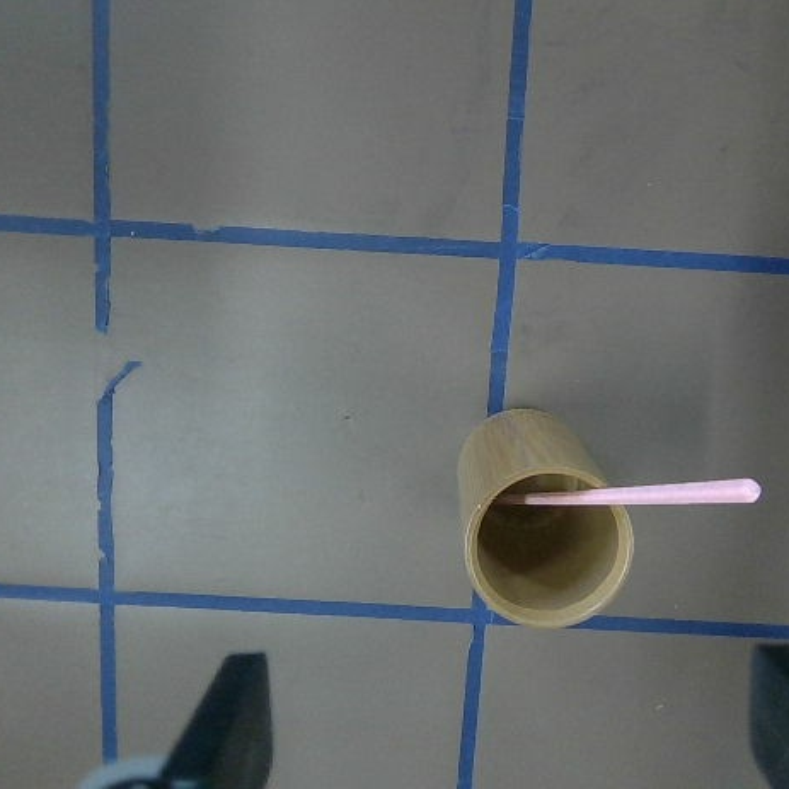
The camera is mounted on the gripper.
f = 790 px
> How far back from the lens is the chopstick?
I'd say 338 mm.
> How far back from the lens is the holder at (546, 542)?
I'd say 467 mm.
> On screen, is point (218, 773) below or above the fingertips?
Point (218, 773) appears below the fingertips in the frame.
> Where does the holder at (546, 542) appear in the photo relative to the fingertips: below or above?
In the photo, the holder at (546, 542) is above the fingertips.
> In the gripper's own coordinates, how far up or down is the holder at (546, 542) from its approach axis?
The gripper should go 67 mm down.
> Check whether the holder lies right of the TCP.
Yep
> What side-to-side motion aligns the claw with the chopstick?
About 74 mm to the right, I think.
